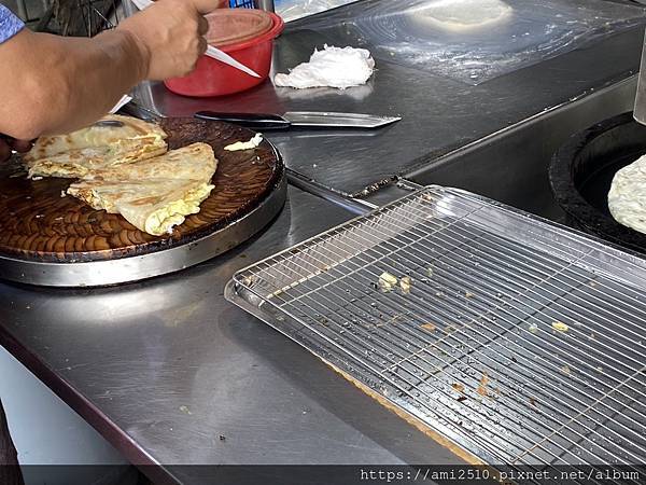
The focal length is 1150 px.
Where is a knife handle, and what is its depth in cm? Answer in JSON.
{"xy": [247, 120], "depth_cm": 158.8}
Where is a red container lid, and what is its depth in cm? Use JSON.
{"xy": [237, 26], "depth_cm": 176.4}
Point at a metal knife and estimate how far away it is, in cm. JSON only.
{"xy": [298, 120], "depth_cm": 162.1}
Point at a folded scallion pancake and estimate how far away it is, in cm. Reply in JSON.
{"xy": [153, 188], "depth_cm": 137.6}
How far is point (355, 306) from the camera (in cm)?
122.6
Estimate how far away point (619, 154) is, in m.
1.547
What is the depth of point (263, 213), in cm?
137.7
